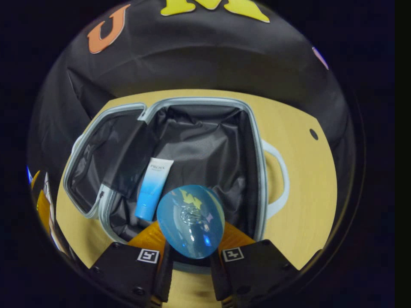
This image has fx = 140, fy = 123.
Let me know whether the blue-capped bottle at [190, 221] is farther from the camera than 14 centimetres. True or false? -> false
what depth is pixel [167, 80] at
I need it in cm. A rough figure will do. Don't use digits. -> forty-seven centimetres
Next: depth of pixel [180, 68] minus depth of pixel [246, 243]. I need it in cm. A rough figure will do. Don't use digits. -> thirty-six centimetres
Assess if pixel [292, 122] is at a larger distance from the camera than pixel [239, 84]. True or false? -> false
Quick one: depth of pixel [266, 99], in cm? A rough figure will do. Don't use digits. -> forty-eight centimetres
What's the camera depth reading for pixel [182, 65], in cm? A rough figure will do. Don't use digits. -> forty-two centimetres
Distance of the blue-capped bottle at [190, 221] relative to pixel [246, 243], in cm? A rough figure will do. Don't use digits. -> five centimetres
